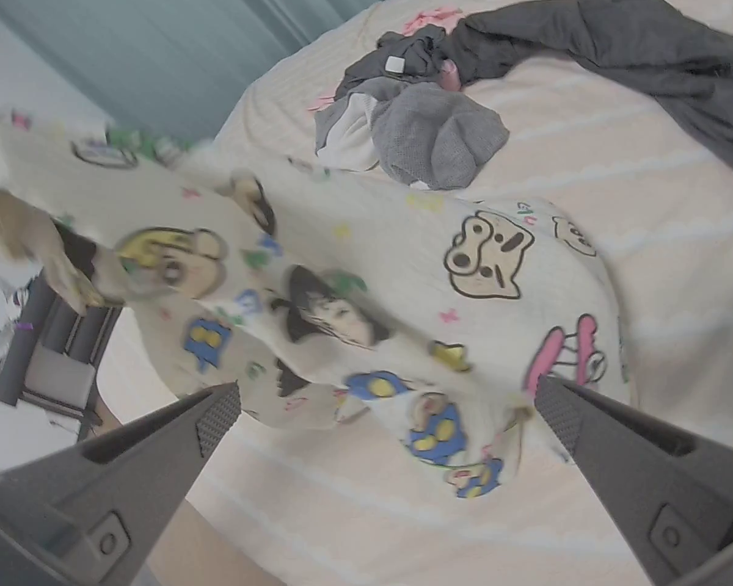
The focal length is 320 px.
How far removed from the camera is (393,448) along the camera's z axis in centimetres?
27.3

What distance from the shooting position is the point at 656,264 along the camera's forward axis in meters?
0.193

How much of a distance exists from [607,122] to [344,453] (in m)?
0.432

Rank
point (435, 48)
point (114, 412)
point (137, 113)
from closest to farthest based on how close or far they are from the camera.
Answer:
1. point (435, 48)
2. point (114, 412)
3. point (137, 113)

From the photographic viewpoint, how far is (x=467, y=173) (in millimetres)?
322

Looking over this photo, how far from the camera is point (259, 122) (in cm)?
86.8

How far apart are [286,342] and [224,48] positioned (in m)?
1.853

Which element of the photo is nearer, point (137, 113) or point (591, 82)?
point (591, 82)

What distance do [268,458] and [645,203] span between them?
462 millimetres

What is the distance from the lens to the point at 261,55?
4.266ft

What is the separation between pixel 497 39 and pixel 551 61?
82 mm

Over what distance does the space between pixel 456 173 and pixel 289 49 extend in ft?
4.863

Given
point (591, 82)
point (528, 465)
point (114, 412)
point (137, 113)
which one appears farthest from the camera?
point (137, 113)

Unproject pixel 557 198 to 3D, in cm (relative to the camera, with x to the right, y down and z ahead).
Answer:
(18.5, -8.5, 26.4)

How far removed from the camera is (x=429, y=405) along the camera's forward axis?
0.551 ft

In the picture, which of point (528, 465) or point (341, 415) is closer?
point (528, 465)

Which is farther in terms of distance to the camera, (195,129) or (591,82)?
(195,129)

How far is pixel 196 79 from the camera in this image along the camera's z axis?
4.791 ft

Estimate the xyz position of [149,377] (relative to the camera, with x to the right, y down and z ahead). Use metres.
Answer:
(-0.450, 0.193, 0.596)

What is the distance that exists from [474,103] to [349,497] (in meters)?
0.454

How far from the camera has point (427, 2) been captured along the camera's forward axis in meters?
0.601

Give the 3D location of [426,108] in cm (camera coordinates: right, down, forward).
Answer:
(6.8, -20.7, 31.5)

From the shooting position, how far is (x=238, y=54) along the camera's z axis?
51.16 inches
